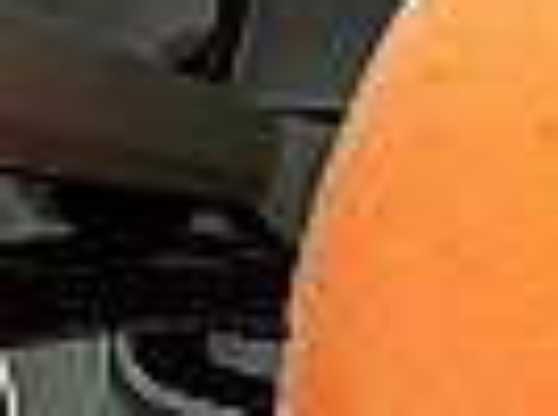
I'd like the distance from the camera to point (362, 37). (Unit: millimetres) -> approximately 470 mm
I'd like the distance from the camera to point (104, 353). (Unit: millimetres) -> approximately 476 mm
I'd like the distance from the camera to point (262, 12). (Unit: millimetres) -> approximately 514 mm
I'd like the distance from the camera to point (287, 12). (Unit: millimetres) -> approximately 504 mm
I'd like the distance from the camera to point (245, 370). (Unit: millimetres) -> approximately 468 mm
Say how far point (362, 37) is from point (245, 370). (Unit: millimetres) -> approximately 224 mm
